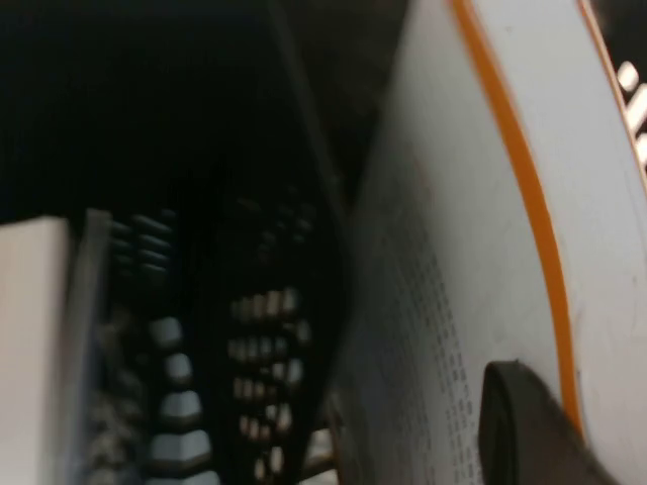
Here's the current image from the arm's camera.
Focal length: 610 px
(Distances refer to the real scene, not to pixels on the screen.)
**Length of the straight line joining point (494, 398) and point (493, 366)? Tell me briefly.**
Roughly 8 mm in a straight line.

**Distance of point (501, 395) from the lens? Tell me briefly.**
Depth: 98 mm.

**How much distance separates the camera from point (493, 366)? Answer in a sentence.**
It's roughly 108 mm from the lens.

